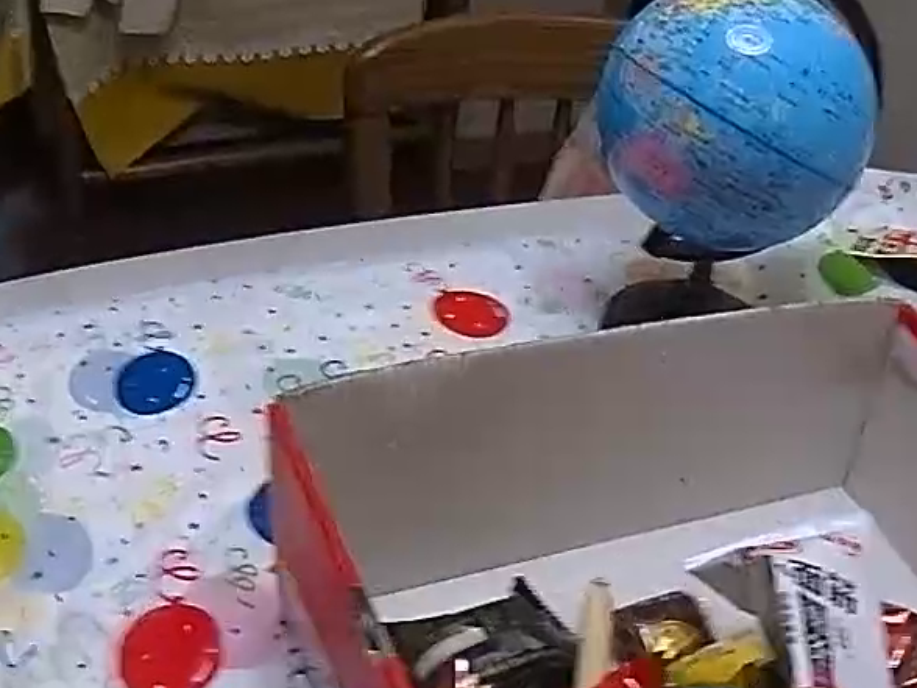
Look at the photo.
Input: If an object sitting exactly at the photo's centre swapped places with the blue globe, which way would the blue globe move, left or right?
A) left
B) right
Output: A
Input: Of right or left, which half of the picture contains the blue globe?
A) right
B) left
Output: A
